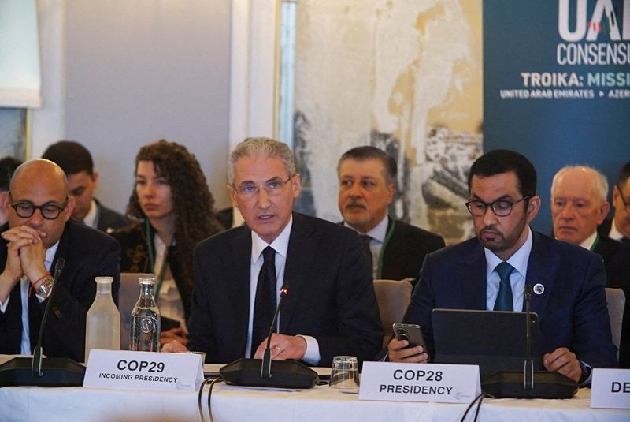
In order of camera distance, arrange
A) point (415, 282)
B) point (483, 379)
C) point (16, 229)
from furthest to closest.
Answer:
1. point (415, 282)
2. point (16, 229)
3. point (483, 379)

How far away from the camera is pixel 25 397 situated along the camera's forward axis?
5344mm

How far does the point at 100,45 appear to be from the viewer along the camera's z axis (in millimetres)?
12020

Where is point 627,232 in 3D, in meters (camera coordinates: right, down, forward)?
(1.59, 0.11, 10.46)

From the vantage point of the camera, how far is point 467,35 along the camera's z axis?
11.7 metres

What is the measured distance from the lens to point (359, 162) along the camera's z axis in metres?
10.8

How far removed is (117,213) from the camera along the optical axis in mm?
11873

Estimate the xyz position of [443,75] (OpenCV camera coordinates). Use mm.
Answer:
(733, -771, 11703)

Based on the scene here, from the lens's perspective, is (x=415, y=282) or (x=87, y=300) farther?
(x=415, y=282)

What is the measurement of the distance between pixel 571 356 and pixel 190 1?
6.32 meters

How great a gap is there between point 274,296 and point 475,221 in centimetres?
75

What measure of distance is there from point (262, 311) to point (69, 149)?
4.39m

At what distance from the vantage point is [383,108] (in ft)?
38.7

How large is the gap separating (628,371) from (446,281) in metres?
2.20

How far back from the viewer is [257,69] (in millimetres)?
11873

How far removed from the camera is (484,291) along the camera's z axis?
279 inches

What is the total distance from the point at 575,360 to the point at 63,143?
5.70 metres

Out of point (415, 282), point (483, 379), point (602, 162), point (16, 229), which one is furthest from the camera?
point (602, 162)

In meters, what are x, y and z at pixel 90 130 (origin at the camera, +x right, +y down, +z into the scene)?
(-1.31, -0.47, 12.04)

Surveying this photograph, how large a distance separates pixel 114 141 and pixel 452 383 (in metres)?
7.19

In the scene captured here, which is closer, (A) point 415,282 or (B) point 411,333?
(B) point 411,333

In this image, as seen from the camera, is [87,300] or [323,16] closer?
[87,300]

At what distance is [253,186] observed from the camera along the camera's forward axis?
7161mm
